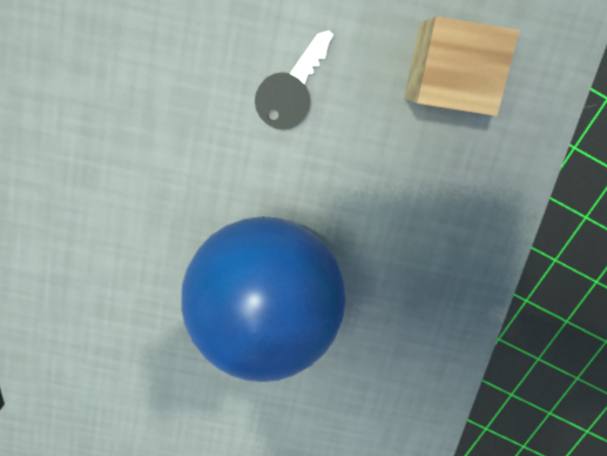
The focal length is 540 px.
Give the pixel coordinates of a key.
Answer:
[290,88]

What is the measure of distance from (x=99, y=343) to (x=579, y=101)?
0.688ft

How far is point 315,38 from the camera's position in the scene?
188mm

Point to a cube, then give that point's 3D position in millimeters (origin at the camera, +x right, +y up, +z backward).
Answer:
(460, 65), at (48, 50, -168)

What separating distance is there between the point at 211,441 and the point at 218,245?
0.374ft

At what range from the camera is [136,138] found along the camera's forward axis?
0.659 feet

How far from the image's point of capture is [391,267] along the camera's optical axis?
0.214 metres

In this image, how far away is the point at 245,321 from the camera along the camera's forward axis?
16.0 centimetres

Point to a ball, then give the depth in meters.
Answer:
(263,299), 0.160 meters

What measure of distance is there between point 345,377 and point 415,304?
4.4 centimetres

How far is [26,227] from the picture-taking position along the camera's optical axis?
212mm

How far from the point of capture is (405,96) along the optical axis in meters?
0.193

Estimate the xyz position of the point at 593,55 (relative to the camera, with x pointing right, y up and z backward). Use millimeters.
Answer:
(101, 60, -191)

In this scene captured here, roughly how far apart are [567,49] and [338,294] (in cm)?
11.7

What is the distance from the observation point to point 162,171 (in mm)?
204

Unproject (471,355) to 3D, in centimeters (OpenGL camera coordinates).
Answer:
(7.0, -5.3, -22.5)

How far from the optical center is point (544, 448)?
0.238m
